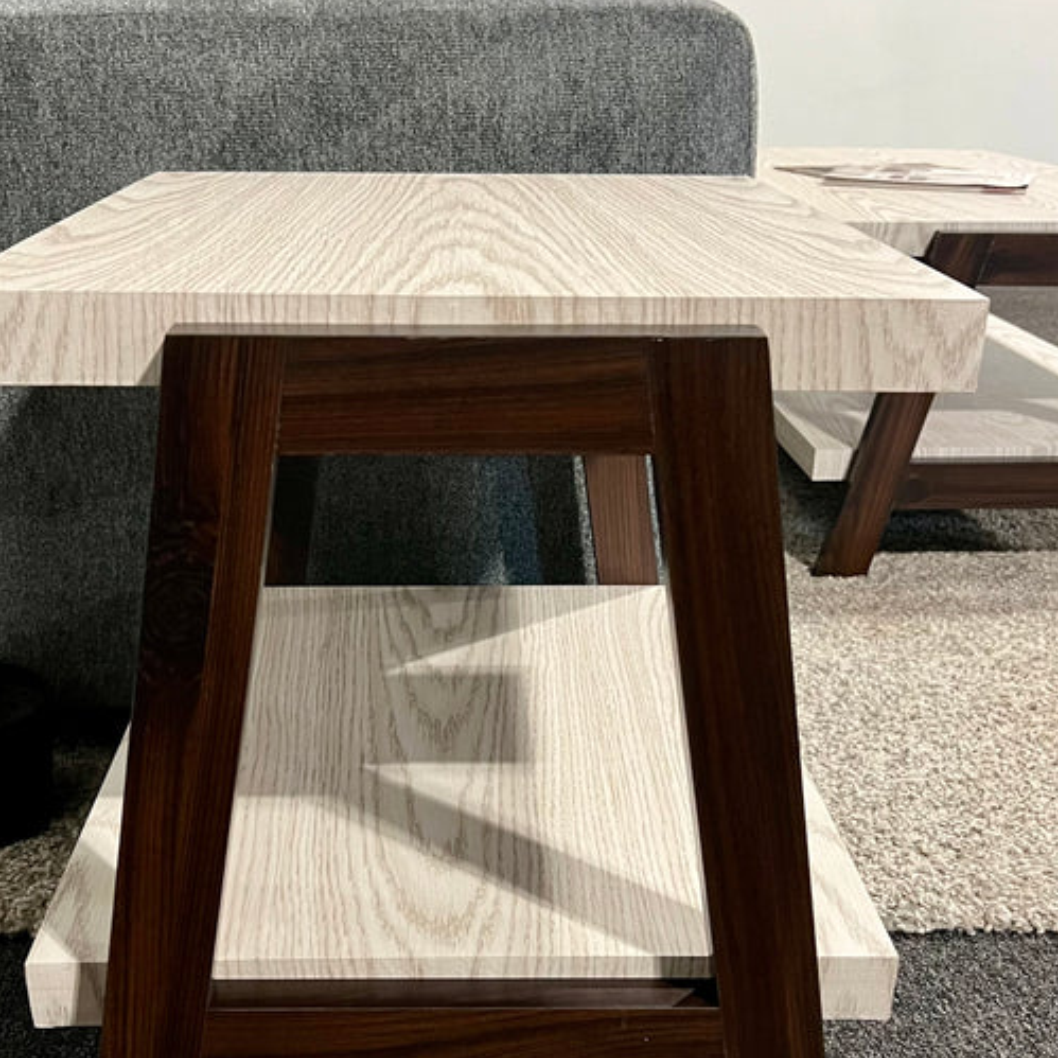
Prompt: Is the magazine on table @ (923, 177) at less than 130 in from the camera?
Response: yes

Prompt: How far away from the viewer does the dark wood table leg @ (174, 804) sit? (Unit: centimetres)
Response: roughly 103.9 cm

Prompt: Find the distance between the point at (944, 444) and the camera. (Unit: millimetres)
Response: roughly 2312 mm

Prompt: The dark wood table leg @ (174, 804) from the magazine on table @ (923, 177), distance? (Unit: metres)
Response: roughly 1.619 m

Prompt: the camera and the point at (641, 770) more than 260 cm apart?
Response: no

